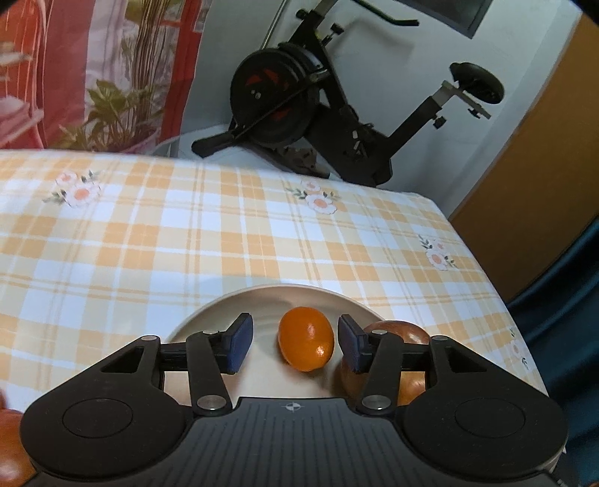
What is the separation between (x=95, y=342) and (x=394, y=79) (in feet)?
4.313

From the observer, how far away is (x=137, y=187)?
0.800ft

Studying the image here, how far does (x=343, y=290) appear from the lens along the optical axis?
0.246 m

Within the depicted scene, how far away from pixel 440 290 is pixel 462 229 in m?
0.467

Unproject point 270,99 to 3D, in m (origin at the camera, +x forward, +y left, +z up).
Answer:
(1.066, 0.100, 0.661)

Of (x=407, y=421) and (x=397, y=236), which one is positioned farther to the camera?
(x=397, y=236)

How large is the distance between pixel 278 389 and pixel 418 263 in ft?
0.765

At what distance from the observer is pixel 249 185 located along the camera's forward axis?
0.305 m

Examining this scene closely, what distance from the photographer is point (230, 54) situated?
1.072m

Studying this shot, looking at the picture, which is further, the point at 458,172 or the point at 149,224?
the point at 458,172

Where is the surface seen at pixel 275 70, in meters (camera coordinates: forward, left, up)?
(0.981, 0.075, 0.760)

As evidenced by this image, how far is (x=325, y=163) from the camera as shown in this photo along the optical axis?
1294 millimetres

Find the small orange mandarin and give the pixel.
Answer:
(305,338)

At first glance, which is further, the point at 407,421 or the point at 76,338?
the point at 76,338

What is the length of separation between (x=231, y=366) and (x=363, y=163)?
3.501 feet

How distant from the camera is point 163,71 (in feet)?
1.917

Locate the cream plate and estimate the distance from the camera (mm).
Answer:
[221,303], 169 mm

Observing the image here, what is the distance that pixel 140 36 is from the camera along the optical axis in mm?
437

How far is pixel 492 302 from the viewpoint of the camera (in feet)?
1.059
